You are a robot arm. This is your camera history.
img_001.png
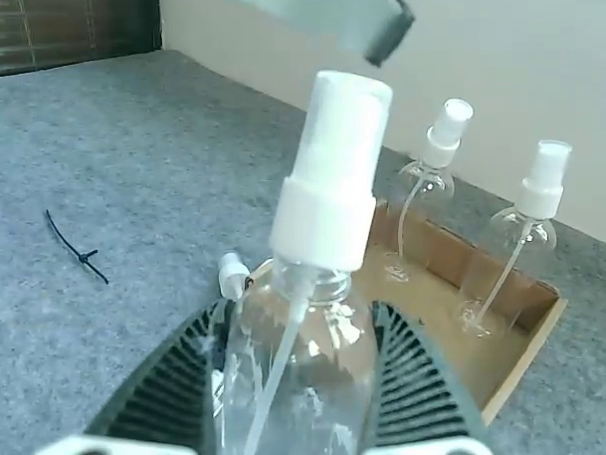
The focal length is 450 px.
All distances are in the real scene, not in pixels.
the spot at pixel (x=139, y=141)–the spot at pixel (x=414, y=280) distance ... 33 centimetres
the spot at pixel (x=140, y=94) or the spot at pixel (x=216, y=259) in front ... the spot at pixel (x=216, y=259)
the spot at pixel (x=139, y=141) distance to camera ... 49 centimetres
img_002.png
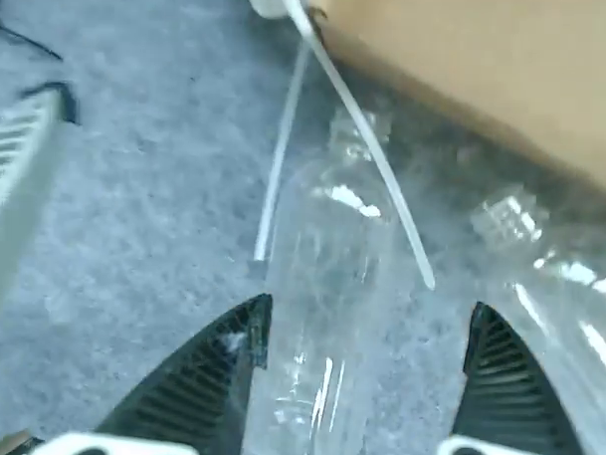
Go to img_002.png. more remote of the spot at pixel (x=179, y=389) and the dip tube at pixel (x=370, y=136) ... the dip tube at pixel (x=370, y=136)
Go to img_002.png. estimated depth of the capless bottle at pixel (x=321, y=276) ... 17 centimetres
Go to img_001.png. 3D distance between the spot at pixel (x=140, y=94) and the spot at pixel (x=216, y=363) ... 56 centimetres
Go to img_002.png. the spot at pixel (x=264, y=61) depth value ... 16 centimetres
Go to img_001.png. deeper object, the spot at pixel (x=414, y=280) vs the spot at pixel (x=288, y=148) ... the spot at pixel (x=288, y=148)
